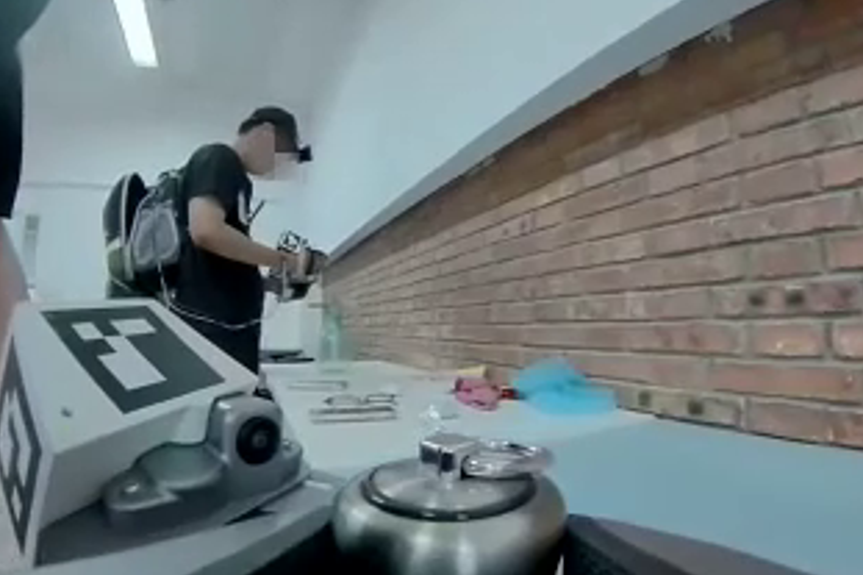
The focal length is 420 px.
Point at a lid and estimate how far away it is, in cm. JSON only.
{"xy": [462, 476], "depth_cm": 8.7}
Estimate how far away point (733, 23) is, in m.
0.518
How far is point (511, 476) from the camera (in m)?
0.088
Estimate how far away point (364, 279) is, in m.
2.373
